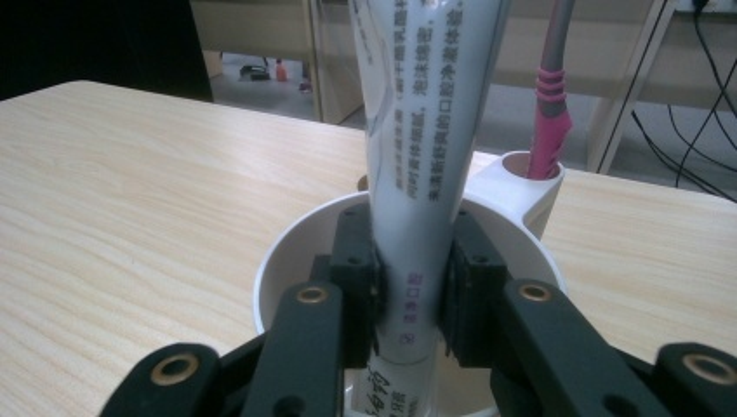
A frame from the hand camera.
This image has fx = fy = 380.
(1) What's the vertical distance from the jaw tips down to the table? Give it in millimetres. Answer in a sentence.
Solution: The tips are 90 mm up.
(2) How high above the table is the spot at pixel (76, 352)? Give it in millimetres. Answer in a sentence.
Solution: Its height is 0 mm.
